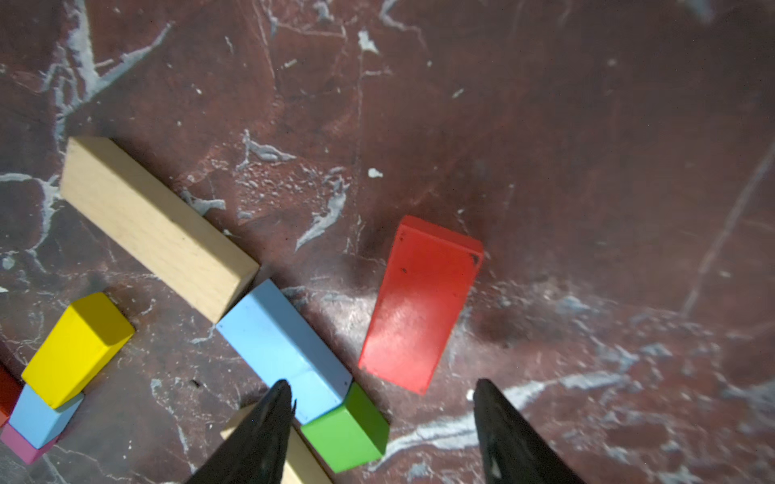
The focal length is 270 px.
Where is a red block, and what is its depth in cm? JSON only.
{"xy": [419, 305], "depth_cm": 9.9}
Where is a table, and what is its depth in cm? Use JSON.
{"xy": [587, 167], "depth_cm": 8.8}
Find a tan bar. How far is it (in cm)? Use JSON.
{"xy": [154, 226], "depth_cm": 11.5}
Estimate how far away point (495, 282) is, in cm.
10.5
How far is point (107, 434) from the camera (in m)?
0.201
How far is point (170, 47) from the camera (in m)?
0.107
